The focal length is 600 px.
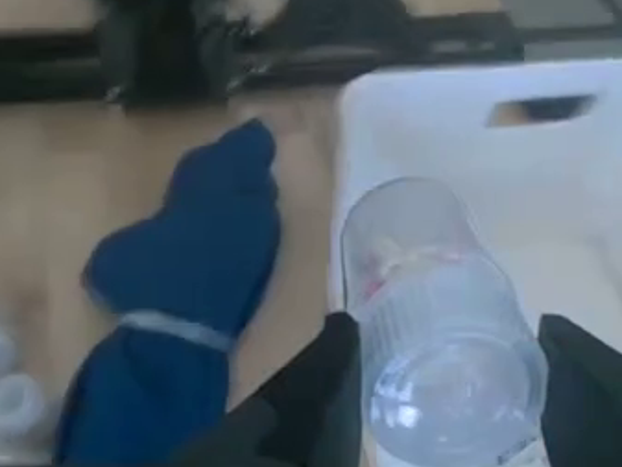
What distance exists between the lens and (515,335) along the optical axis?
94mm

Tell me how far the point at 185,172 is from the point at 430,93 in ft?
0.651

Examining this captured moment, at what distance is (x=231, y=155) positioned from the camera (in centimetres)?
46.9

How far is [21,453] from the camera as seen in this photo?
1.223 ft

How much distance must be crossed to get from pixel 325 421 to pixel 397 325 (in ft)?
0.096

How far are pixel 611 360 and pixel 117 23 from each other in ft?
1.663

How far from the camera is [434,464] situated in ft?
0.328

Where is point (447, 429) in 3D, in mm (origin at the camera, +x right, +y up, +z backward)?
(23, -33, -98)

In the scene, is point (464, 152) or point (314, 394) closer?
point (314, 394)

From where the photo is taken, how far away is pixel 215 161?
0.463 meters

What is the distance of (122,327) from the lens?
15.30 inches

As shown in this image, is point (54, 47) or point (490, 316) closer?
point (490, 316)

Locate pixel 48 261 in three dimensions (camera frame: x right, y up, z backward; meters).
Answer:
(-0.200, -0.022, -0.483)

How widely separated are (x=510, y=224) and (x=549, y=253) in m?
0.059

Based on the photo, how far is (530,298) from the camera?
0.497 meters

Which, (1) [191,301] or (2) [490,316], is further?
(1) [191,301]

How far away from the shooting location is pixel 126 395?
0.365 meters
